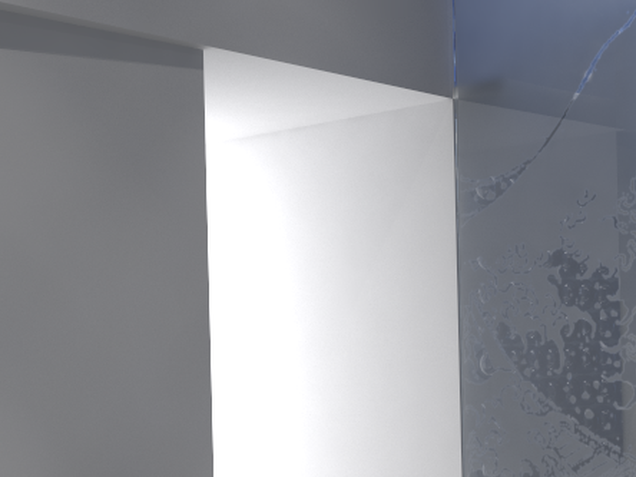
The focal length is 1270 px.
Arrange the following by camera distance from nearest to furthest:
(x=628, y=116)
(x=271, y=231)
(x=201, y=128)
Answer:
(x=201, y=128), (x=628, y=116), (x=271, y=231)

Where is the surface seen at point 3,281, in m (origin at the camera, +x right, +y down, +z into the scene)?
(-0.62, 0.08, 2.49)

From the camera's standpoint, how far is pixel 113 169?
2725mm

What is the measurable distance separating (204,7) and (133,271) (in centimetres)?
63

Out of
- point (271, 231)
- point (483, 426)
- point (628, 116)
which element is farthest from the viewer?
point (271, 231)

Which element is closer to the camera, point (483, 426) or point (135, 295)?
point (135, 295)

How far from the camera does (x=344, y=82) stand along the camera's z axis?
3.38 meters

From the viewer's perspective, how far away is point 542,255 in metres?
3.41

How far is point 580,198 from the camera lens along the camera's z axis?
3.34 m

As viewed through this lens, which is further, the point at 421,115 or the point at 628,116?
the point at 421,115

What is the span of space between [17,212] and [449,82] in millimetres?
1528

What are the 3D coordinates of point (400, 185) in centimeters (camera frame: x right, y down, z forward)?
(24, -15, 377)

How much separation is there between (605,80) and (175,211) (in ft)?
3.92

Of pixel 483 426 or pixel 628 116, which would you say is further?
pixel 483 426

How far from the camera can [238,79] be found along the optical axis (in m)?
3.29

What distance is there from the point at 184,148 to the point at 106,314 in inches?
17.3

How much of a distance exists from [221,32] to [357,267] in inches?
44.3

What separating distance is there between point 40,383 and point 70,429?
0.12 metres

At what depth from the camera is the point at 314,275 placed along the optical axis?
13.1 ft

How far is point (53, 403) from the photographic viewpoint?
8.40ft

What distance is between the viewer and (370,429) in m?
3.81

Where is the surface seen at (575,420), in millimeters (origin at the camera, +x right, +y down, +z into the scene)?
(670, 475, 3320)

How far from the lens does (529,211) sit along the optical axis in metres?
3.45
